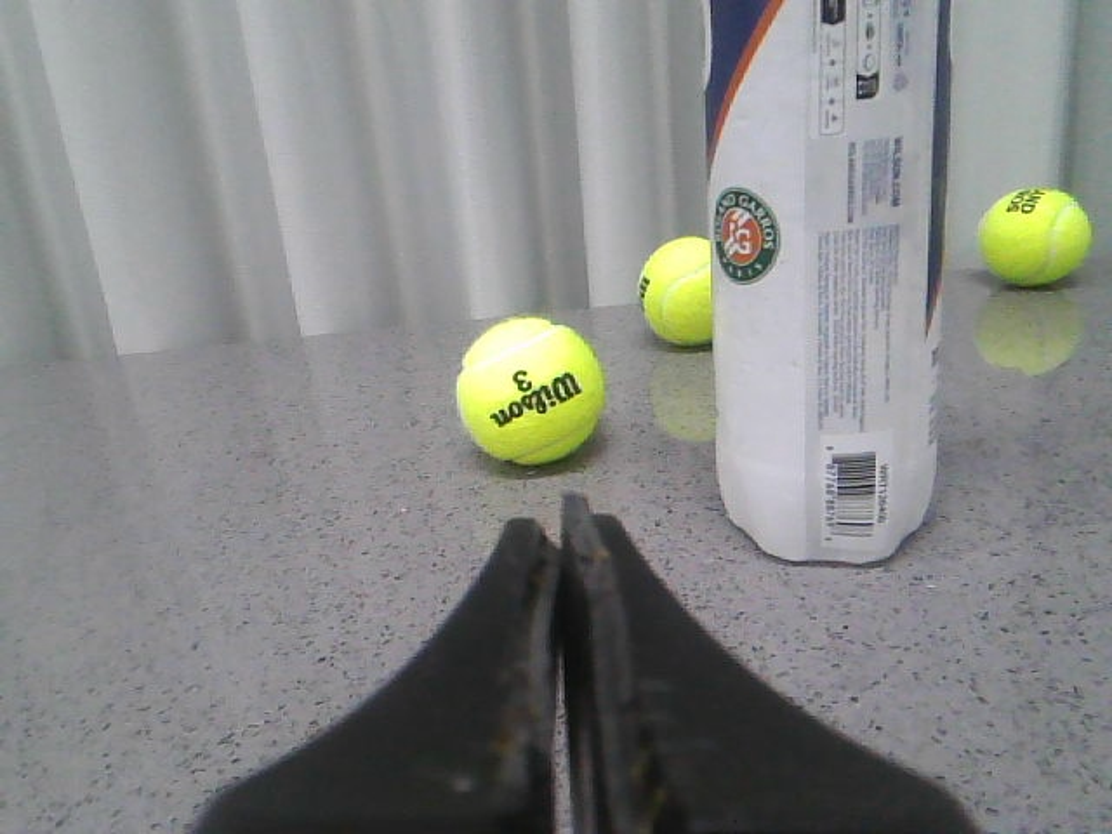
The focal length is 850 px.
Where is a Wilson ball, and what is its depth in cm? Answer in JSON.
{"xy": [530, 391], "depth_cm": 36.7}
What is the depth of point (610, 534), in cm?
11.1
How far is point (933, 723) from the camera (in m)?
0.22
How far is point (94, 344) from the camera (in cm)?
68.9
